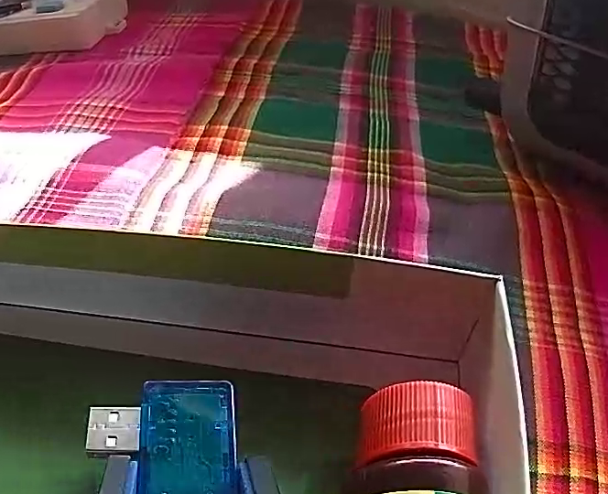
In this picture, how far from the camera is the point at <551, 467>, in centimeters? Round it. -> Approximately 14 cm
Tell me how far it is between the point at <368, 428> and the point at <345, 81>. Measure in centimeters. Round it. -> Approximately 22 cm
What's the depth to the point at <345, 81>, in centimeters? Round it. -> Approximately 29 cm
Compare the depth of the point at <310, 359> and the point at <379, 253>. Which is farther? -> The point at <379, 253>
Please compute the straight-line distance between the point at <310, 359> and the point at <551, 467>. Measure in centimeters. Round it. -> Approximately 8 cm
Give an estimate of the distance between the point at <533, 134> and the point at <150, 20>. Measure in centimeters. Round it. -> Approximately 26 cm
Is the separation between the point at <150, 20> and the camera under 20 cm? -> Nope
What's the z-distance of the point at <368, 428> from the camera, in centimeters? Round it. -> Approximately 12 cm
